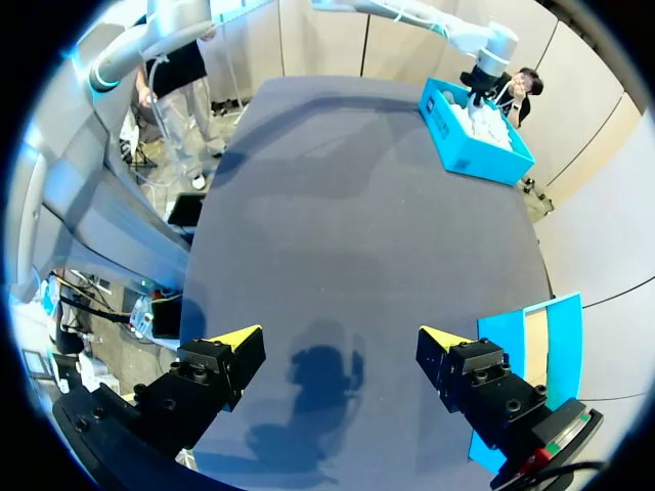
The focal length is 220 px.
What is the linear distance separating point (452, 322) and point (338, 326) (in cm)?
23.8

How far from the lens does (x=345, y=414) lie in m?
0.317

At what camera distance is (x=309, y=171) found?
0.502 metres

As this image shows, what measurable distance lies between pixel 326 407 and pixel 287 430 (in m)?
0.097

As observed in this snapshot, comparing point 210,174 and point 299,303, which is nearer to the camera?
point 299,303

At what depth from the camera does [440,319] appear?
0.391m

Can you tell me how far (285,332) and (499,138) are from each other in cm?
80.8

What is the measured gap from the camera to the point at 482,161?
1.553 feet

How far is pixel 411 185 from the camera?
50.5 cm

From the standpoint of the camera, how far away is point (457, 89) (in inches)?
21.75

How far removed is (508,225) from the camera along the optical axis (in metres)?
0.488

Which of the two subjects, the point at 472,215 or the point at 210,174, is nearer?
the point at 472,215

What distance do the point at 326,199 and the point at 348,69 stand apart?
1.570 meters

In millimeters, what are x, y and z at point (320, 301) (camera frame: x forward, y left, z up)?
(394, 38, -93)

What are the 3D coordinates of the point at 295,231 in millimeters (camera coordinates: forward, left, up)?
(442, 96, 42)

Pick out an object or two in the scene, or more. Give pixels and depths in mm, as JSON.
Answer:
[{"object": "shoebox", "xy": [471, 138], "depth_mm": 410}]

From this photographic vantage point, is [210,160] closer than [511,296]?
No

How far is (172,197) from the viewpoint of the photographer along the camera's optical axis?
4.417 ft
